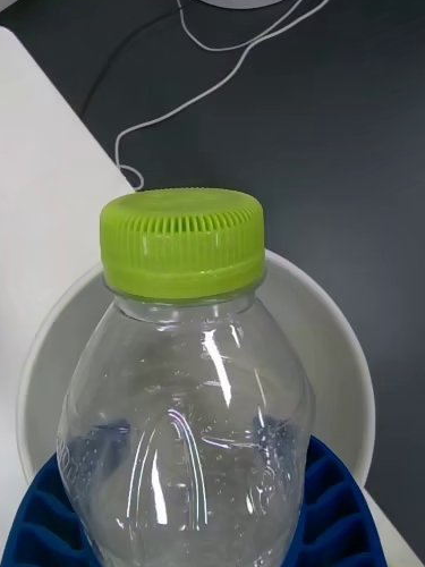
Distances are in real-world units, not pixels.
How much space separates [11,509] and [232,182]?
1.083 meters

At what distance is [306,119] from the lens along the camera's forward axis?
1398 mm

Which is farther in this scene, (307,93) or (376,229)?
(307,93)

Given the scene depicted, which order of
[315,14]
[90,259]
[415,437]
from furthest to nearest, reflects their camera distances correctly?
[315,14] > [415,437] > [90,259]

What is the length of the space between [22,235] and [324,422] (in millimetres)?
414

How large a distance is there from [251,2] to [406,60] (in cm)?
54.3

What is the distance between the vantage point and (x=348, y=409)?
0.272 m

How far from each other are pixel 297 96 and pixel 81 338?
132.9cm

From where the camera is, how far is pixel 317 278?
126.4 centimetres

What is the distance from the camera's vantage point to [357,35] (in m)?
1.474

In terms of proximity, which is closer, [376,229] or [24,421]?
[24,421]

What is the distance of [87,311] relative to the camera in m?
0.296

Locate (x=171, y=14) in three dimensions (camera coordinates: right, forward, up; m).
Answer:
(-0.141, 1.529, 0.928)

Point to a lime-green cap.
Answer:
(180, 242)

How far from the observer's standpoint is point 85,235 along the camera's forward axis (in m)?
0.531

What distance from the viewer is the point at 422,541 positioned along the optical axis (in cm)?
107.8

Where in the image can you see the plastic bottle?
[187,421]

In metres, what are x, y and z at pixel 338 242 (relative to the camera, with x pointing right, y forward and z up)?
(0.358, 1.290, 0.118)

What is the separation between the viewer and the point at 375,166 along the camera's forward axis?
1.349 meters
